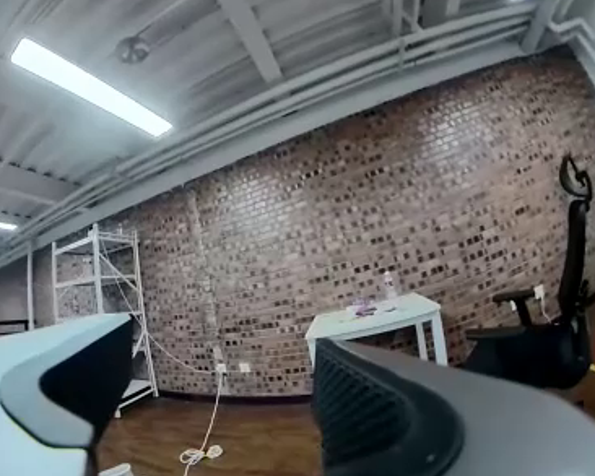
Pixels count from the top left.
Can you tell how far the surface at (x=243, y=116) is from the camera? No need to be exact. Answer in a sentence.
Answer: The surface at (x=243, y=116) appears at a camera distance of 7 feet.
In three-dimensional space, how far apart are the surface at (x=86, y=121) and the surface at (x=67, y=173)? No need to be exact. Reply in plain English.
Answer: Straight-line distance, the surface at (x=86, y=121) to the surface at (x=67, y=173): 4 feet.
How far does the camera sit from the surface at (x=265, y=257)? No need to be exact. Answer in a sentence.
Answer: Looking through the camera, the surface at (x=265, y=257) is about 7 feet away.
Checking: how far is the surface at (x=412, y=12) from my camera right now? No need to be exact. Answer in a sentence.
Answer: The surface at (x=412, y=12) has a depth from the camera of 5 feet.
